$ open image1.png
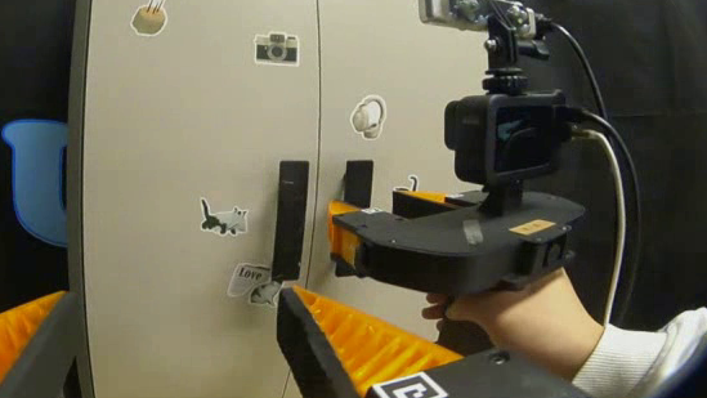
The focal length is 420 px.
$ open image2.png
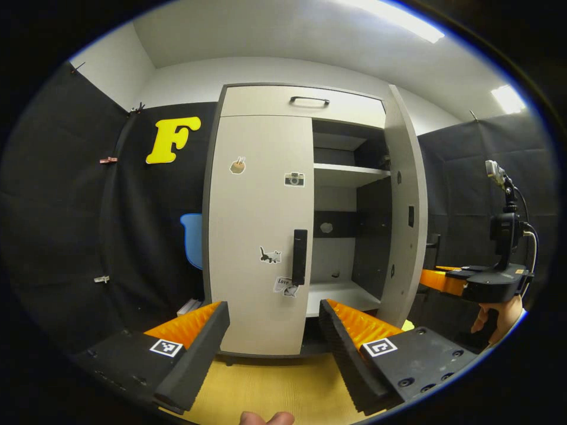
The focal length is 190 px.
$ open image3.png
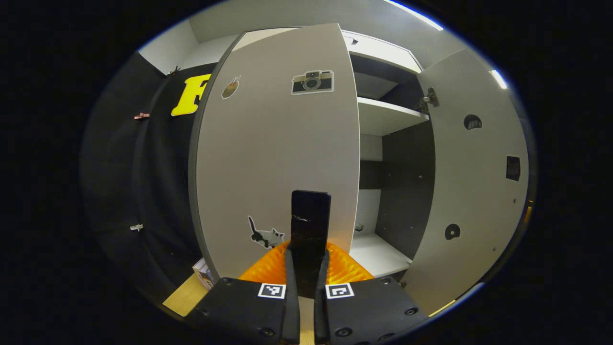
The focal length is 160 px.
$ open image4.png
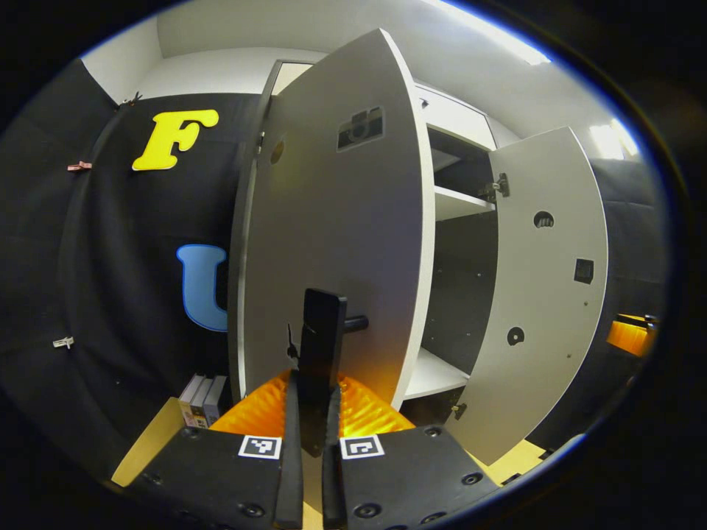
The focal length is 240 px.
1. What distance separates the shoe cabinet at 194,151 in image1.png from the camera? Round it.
about 39 centimetres
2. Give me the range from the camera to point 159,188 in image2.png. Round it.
about 77 centimetres
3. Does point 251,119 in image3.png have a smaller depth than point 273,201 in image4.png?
yes
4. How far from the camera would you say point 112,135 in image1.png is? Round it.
about 35 centimetres
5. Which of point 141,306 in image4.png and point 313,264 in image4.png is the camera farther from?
point 141,306 in image4.png
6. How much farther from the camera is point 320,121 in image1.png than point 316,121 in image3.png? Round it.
26 centimetres
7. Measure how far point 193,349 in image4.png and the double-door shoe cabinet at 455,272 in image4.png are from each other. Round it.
about 79 centimetres
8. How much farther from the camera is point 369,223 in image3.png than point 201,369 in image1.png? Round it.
8 centimetres
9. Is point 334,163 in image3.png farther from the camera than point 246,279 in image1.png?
no
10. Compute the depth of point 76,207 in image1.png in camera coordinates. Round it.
about 35 centimetres
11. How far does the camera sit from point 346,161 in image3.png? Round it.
about 18 centimetres
